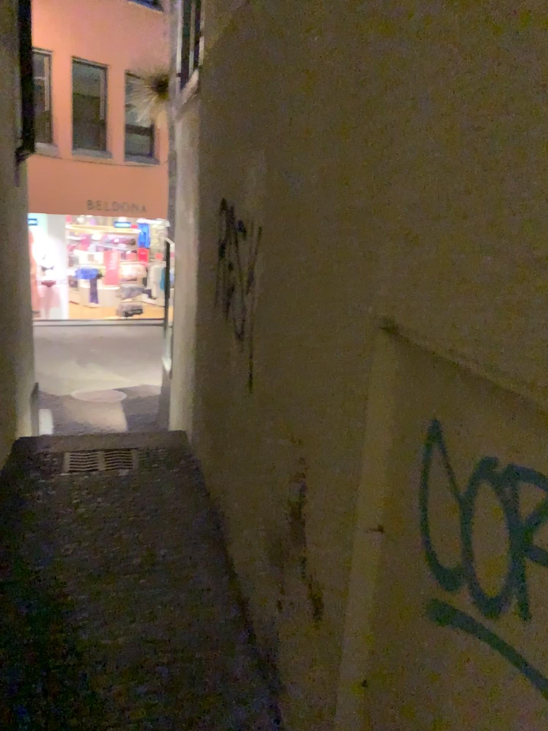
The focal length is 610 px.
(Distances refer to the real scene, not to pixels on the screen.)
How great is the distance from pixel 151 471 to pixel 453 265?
3.49 m

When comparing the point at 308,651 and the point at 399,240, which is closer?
the point at 399,240

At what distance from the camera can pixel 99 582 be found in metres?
2.88

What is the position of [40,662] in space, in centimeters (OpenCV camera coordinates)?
(-91, 118, 236)

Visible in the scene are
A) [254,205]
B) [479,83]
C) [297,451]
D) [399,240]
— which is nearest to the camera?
[479,83]

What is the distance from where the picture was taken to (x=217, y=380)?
337 centimetres

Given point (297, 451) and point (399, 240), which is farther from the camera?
point (297, 451)

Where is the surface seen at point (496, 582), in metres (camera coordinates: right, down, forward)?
(0.38, 0.38, 1.04)

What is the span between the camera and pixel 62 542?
322cm

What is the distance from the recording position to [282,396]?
2055 millimetres

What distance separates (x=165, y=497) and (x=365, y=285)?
2.79 metres

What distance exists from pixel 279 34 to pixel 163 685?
7.63ft

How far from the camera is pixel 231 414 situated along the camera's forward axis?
2951 millimetres

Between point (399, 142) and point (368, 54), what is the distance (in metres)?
0.26

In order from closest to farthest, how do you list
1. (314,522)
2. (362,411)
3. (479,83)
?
1. (479,83)
2. (362,411)
3. (314,522)

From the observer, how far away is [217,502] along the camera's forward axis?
140 inches

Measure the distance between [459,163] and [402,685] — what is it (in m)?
1.13

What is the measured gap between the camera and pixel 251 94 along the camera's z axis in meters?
2.45

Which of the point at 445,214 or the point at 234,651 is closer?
the point at 445,214

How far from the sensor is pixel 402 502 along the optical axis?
1.37 m

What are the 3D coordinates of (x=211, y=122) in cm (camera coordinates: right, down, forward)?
(-35, -132, 343)

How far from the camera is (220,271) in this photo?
127 inches

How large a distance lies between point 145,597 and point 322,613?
1390 mm
